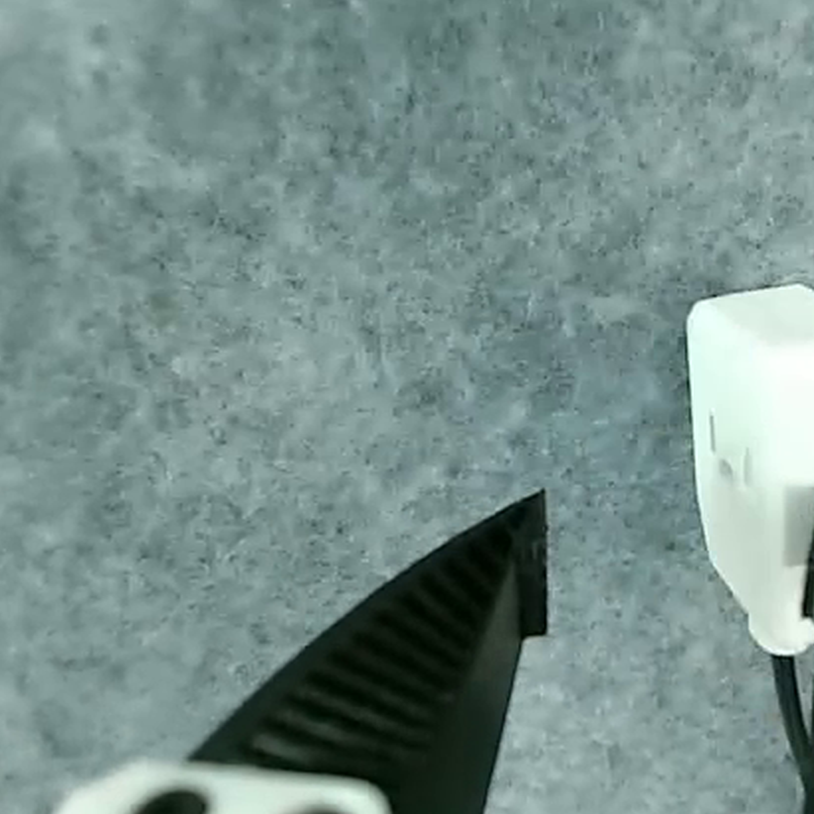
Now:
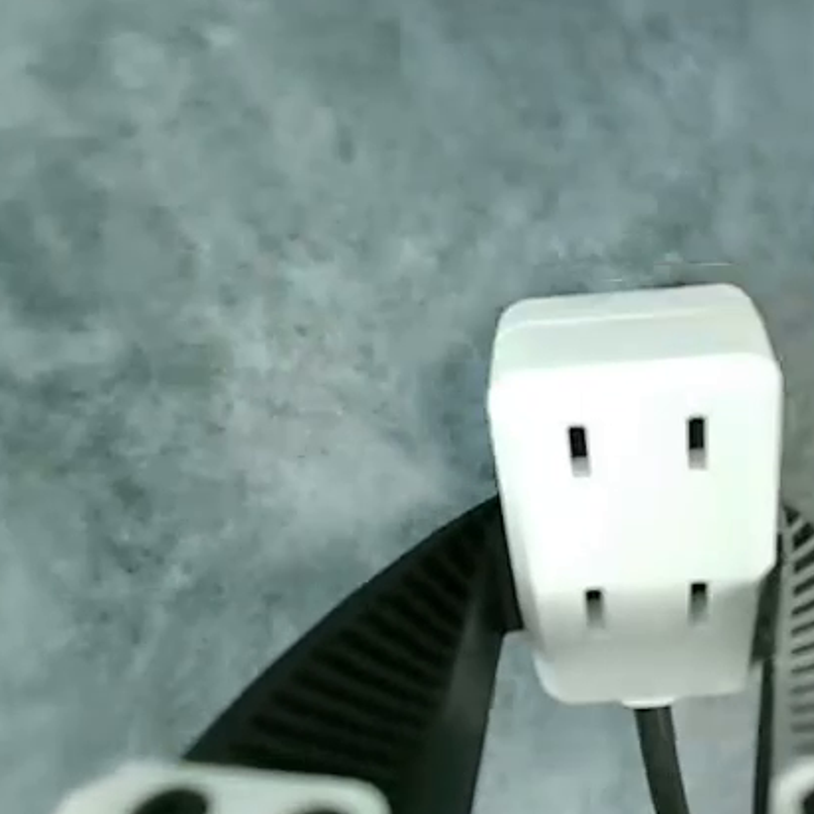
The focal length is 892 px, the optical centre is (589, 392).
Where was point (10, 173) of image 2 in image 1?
[131, 66]
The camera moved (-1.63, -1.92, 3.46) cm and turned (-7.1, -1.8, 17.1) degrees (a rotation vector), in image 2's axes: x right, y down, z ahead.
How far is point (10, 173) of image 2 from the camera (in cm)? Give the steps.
Match in image 1: (131, 66)
Lens distortion: small
With the camera's turn undone = (131, 66) rotated by (7.1, 1.8, -17.1) degrees = (53, 96)
Shift in y = 96 - 173 = -77 px
Pixels from centre = 96 - 392 = -296 px
Depth = (focal length * move down - pixels from centre * move ahead) / shift = (892 * (-1.92) - (-296) * 3.46) / (-77) = (-1712.64 - (-1024.16)) / (-77) = -688.48 / (-77) = 8.9 cm
